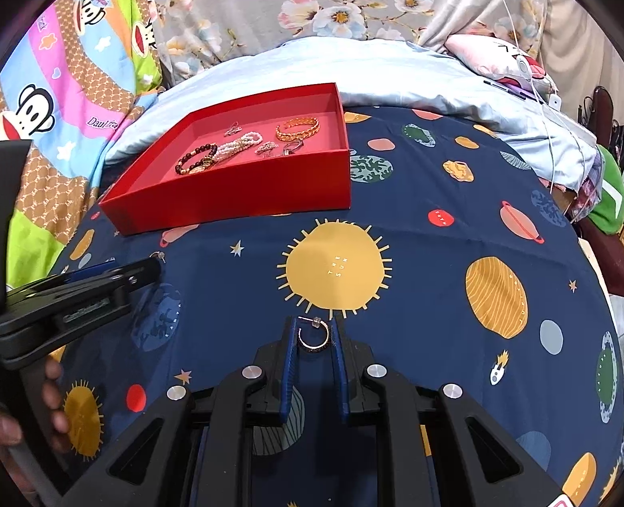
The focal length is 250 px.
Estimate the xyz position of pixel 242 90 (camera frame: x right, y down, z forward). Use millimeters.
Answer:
(-137, -325, 403)

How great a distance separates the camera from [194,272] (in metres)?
0.17

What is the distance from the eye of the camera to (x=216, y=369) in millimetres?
120

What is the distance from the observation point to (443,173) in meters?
0.20

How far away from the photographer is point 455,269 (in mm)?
138

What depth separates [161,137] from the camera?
26.6 cm

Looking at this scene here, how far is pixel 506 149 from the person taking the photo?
0.24 meters

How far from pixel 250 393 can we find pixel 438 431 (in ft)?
0.20

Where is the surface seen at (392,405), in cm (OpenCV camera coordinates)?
(2.4, 4.5, 6.1)

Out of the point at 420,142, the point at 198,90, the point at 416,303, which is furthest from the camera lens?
the point at 198,90

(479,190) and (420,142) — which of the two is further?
(420,142)

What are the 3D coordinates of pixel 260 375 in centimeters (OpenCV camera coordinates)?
(-1.7, 4.0, 7.3)

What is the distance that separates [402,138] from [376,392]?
26.9cm

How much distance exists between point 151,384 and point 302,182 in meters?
0.17

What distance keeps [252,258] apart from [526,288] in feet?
0.62

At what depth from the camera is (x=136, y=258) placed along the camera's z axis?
186 mm

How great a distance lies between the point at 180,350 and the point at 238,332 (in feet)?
0.14

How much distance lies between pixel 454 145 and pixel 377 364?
27.5 cm

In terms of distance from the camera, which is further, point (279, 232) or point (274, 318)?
point (279, 232)

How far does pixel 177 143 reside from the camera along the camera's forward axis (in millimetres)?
305

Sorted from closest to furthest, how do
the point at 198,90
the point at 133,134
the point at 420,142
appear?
the point at 420,142 < the point at 133,134 < the point at 198,90

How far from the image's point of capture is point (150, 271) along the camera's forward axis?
0.495 feet

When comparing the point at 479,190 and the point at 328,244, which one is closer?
the point at 328,244
